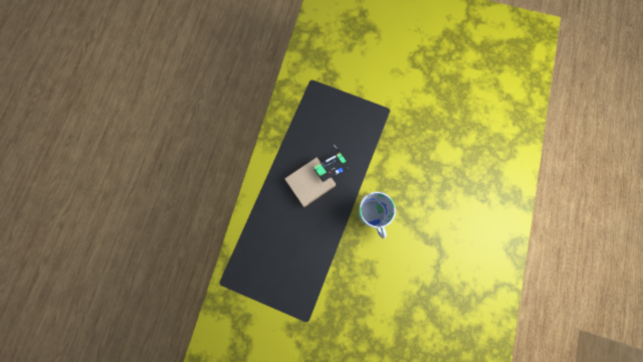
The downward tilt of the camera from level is 78°.
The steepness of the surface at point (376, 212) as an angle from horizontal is 0°.
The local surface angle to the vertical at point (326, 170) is 66°.
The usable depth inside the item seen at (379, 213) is 0.092 m.
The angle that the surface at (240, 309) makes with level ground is 0°.
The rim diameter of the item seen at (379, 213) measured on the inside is 0.083 m.
